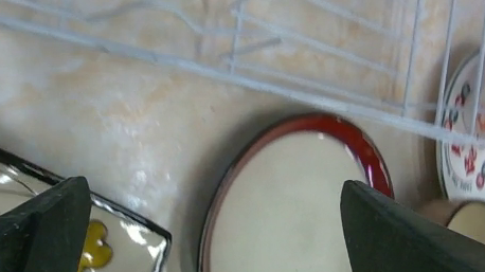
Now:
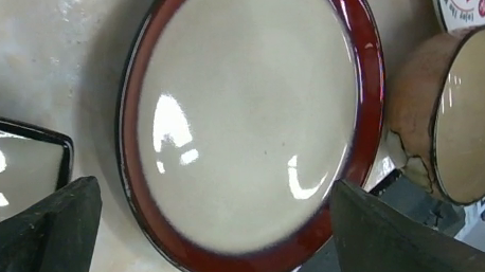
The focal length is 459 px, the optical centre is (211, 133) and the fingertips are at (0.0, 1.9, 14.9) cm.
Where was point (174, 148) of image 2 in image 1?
[233, 252]
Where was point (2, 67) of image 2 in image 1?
[136, 177]
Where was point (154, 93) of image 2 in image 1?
[228, 209]
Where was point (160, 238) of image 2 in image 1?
out of view
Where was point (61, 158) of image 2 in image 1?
[164, 248]
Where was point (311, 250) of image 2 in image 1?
out of view
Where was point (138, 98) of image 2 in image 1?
[218, 212]
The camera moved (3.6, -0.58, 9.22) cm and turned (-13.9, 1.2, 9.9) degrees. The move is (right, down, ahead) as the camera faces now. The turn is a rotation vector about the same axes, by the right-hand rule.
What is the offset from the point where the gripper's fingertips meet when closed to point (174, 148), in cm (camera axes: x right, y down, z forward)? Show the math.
Same point in image 1: (233, 252)
Lens distortion: small
Without the rotation = (233, 252) rotated by (13.9, -1.2, -9.9) degrees = (233, 134)
Disparity in x = 233 - 174 = 59 px
Pixels from centre = 233 - 211 = 22 px
Depth = (focal length × move right - pixels from centre × move ahead) / disparity = (459 × 3.6 - 22 × 9.22) / 59 = (1652.4 - 202.84) / 59 = 1449.56 / 59 = 24.6 cm
Right of the camera = (x - centre x) × depth / focal length = (174 - 211) × 24.6 / 459 = -2.0 cm
Down from the camera = (y - centre y) × depth / focal length = (148 - 133) × 24.6 / 459 = 0.8 cm
Offset = (right, down, depth) - fingertips = (-2.0, 0.8, 24.6) - (0.0, 1.9, 14.9) = (-2.0, -1.1, 9.7) cm
Is that point where the fingertips would close? no
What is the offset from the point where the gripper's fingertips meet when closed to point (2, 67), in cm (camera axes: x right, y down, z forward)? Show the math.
Same point in image 1: (136, 177)
Lens distortion: small
Without the rotation = (136, 177) rotated by (13.9, -1.2, -9.9) degrees = (125, 79)
Disparity in x = 125 - 2 = 123 px
Pixels from centre = 125 - 211 = -86 px
Depth = (focal length × move right - pixels from centre × move ahead) / disparity = (459 × 3.6 - (-86) × 9.22) / 123 = (1652.4 - (-792.92)) / 123 = 2445.32 / 123 = 19.9 cm
Right of the camera = (x - centre x) × depth / focal length = (2 - 211) × 19.9 / 459 = -9.1 cm
Down from the camera = (y - centre y) × depth / focal length = (67 - 133) × 19.9 / 459 = -2.9 cm
Offset = (right, down, depth) - fingertips = (-9.1, -2.9, 19.9) - (0.0, 1.9, 14.9) = (-9.1, -4.8, 5.0) cm
Is that point where the fingertips would close? no
